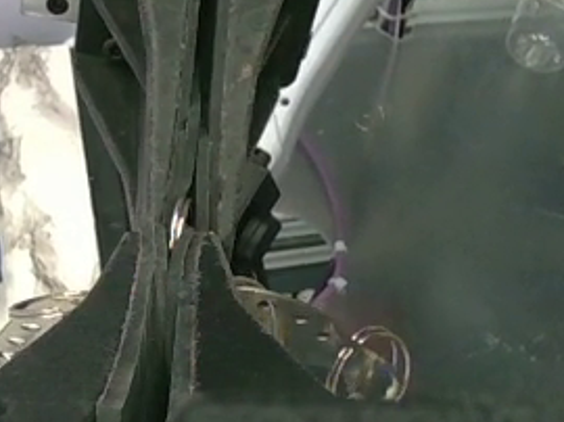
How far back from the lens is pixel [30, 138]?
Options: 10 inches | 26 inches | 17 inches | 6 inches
26 inches
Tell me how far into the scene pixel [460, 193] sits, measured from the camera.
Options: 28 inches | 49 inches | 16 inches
28 inches
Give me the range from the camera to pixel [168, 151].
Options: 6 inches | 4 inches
6 inches
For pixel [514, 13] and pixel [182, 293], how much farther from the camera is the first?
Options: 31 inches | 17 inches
31 inches
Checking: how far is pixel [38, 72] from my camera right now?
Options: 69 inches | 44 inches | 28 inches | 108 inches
28 inches
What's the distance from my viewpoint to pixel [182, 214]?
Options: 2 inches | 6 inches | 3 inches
6 inches
